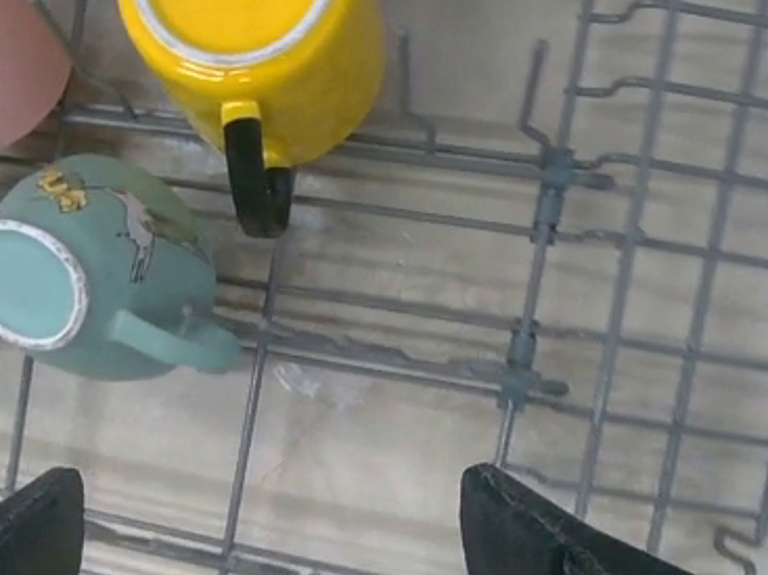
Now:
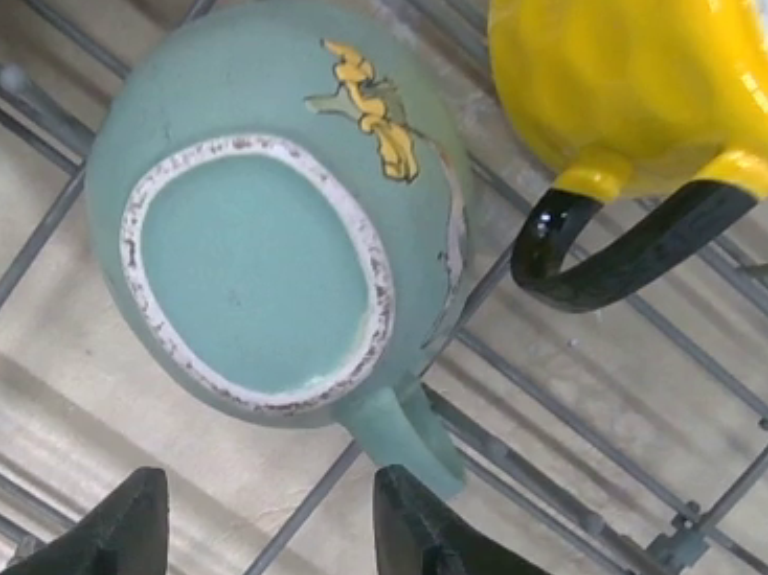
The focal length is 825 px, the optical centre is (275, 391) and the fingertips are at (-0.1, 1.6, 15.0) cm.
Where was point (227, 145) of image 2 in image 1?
out of view
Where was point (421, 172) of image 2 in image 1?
[91, 203]
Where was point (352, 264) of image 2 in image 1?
[51, 255]
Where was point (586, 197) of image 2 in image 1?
[275, 168]
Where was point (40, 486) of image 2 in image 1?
[118, 520]
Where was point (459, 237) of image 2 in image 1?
[142, 223]
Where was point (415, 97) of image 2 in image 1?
[99, 173]
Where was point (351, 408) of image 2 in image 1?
[108, 328]
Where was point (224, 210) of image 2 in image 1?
out of view
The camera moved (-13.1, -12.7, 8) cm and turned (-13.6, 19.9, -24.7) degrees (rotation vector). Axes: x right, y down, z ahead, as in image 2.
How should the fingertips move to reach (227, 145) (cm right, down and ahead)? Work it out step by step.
In image 1: out of view, so can't triangulate
Estimated depth: about 13.0 cm
Right of the camera = (x - centre x) * depth / focal length = (227 - 275) * 13.0 / 825 = -0.8 cm
Down from the camera = (y - centre y) * depth / focal length = (145 - 391) * 13.0 / 825 = -3.9 cm
From the fingertips = (right, down, depth) - fingertips = (-0.8, -3.9, 13.0) - (-0.1, 1.6, 15.0) = (-0.7, -5.5, -2.0) cm
Is that point where the fingertips would close? no
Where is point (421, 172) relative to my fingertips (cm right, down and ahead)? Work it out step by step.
In image 1: (91, 203)
Lens distortion: small
With the camera's turn undone = (91, 203) rotated by (13.6, -19.9, 24.7) degrees = (-104, -209)
Disparity in x = -104 - 421 = -525 px
Pixels from centre = -104 - 275 = -379 px
Depth = (focal length * move right - pixels from centre * move ahead) / disparity = (825 * (-13.1) - (-379) * 8) / (-525) = (-10807.5 - (-3032)) / (-525) = -7775.5 / (-525) = 14.8 cm
Right of the camera = (x - centre x) * depth / focal length = (421 - 275) * 14.8 / 825 = 2.6 cm
Down from the camera = (y - centre y) * depth / focal length = (172 - 391) * 14.8 / 825 = -3.9 cm
From the fingertips = (right, down, depth) - fingertips = (2.6, -3.9, 14.8) - (-0.1, 1.6, 15.0) = (2.7, -5.5, -0.2) cm
Is that point where the fingertips would close? no
